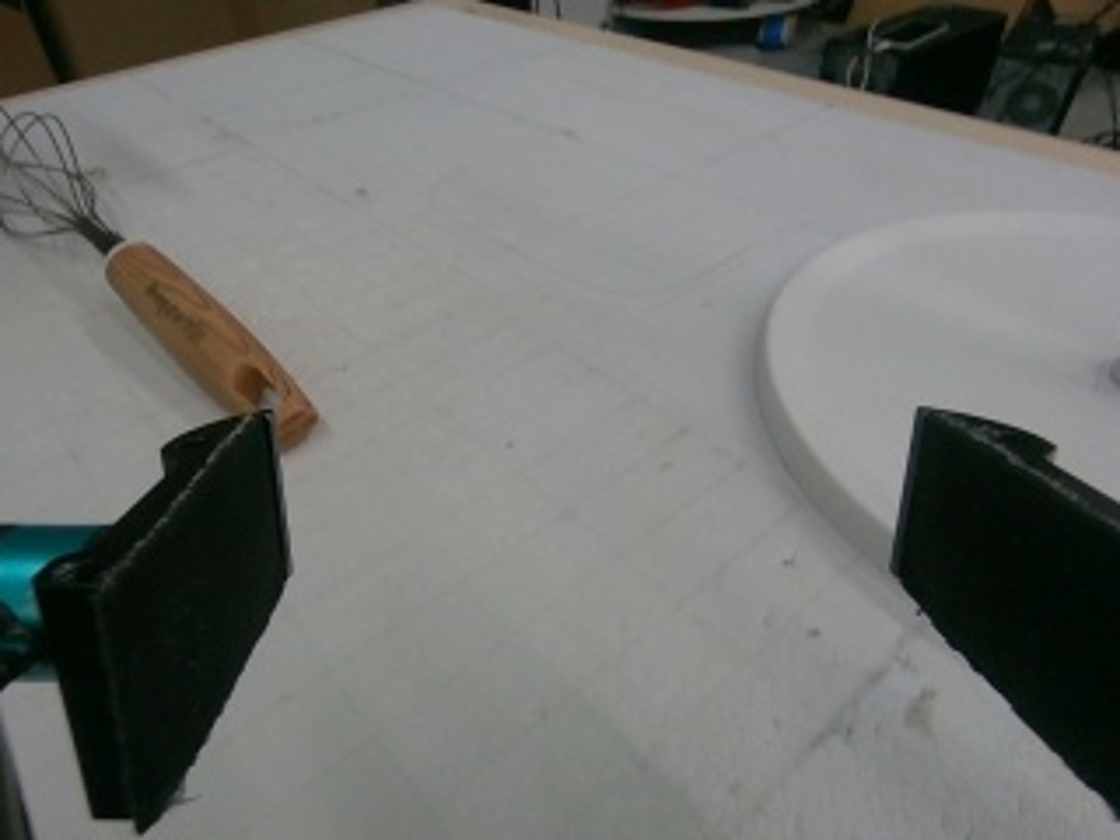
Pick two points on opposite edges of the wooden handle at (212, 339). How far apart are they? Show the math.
True size ≈ 2.1 cm
Opposite edges: (186, 366), (233, 319)
Size in the image = √((233 − 186)² + (366 − 319)²) = 66 px
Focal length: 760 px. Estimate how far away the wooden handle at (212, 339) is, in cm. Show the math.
Distance = focal length × true size / size in the image = 760 × 2.1 / 66 = 24.2 cm
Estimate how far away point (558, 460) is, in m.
0.21
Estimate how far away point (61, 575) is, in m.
0.06
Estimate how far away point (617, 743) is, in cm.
15.2
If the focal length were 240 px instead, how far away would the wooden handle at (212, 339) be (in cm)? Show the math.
Distance = focal length × true size / size in the image = 240 × 2.1 / 66 = 7.6 cm
